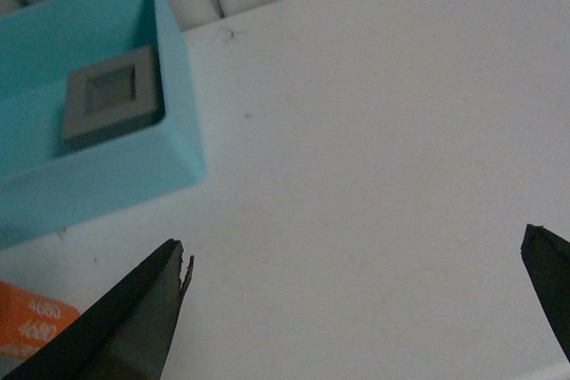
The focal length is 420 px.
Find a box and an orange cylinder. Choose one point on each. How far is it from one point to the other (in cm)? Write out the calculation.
Box: pixel (78, 175), depth ≈ 34.7 cm
Orange cylinder: pixel (16, 318), depth ≈ 29.3 cm
Offset in the image plane ≈ 9.8 cm
Depth offset = 34.7 - 29.3 = 5.4 cm
Straight-line distance = √(offset in the image plane² + depth offset²) = √(9.8² + 5.4²) = 11.2 cm
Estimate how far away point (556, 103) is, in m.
0.399
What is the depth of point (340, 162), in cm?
40.4
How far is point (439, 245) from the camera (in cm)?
34.5
